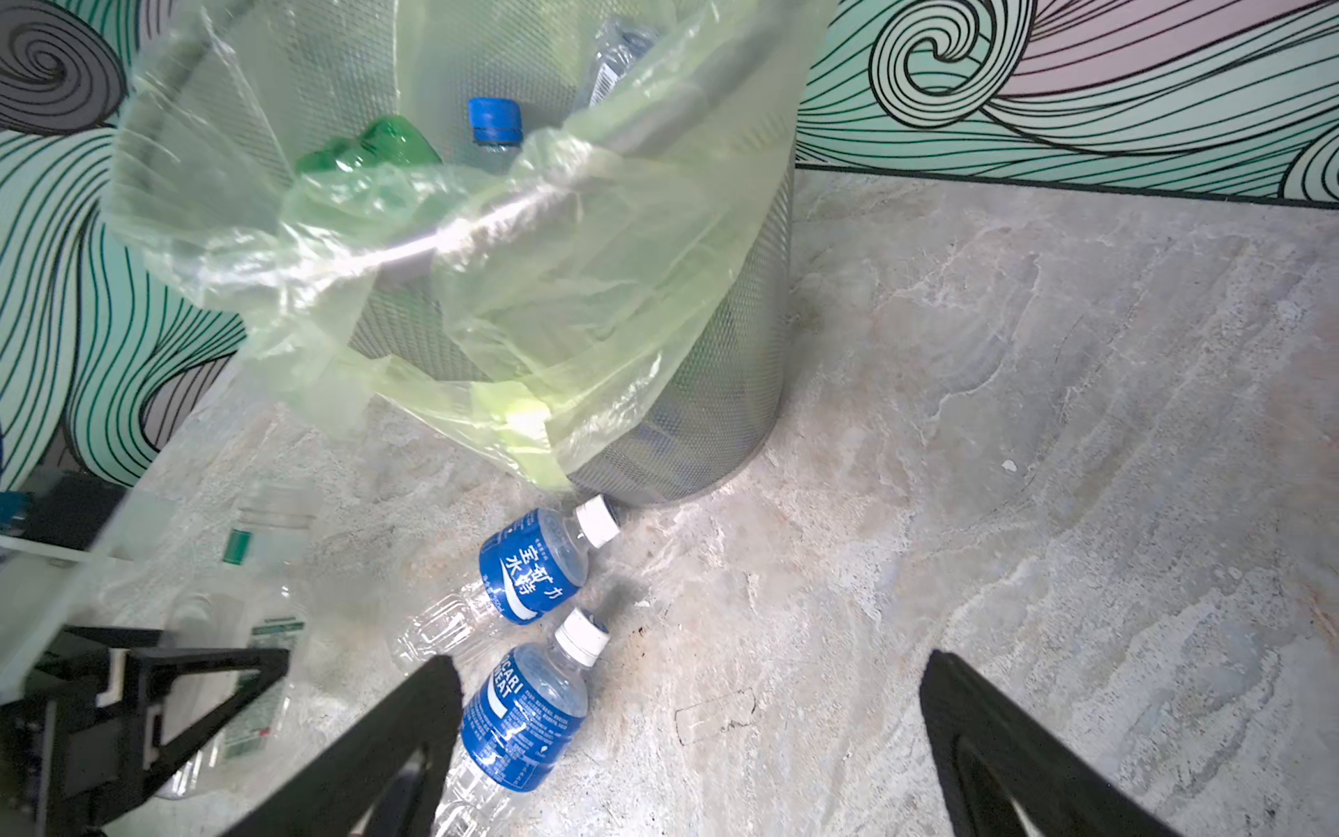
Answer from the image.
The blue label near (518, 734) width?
5.9 cm
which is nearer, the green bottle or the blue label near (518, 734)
The green bottle
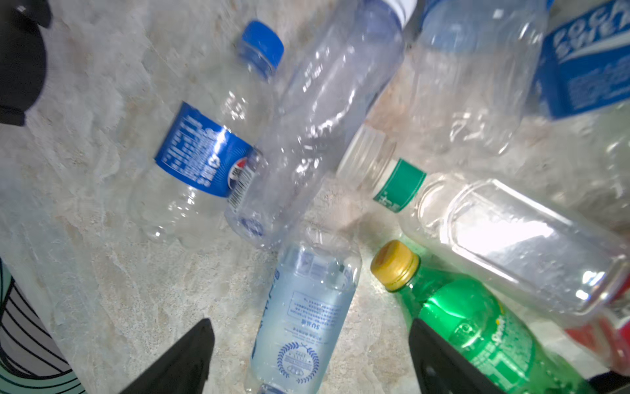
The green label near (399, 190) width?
1.8 cm
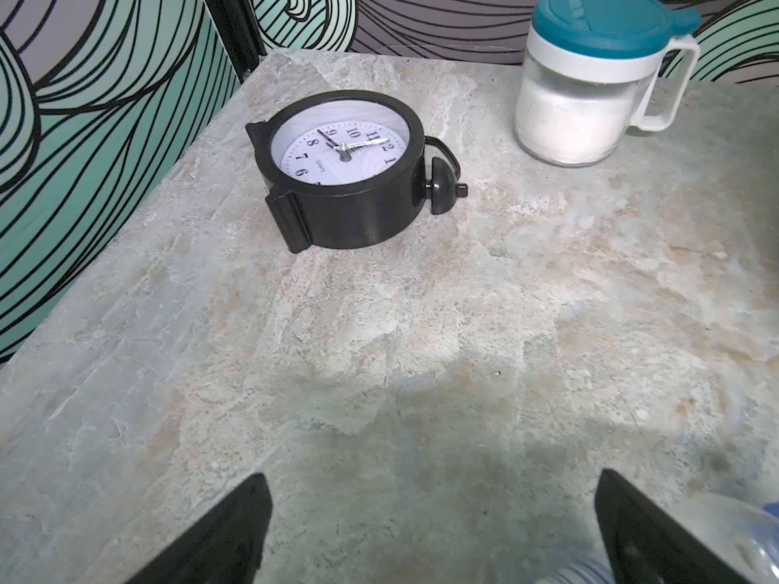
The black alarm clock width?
10.4 cm
